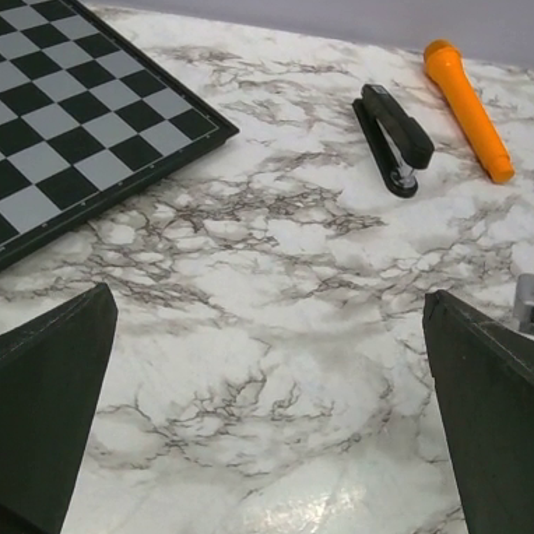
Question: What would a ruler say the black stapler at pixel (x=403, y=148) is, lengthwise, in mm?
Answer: 127mm

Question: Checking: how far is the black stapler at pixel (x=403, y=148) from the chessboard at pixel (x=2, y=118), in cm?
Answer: 37.7cm

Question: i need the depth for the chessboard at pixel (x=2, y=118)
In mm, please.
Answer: 471mm

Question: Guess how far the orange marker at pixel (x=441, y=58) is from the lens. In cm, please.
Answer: 72.6cm

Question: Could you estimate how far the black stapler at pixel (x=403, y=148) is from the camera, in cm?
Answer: 56.2cm

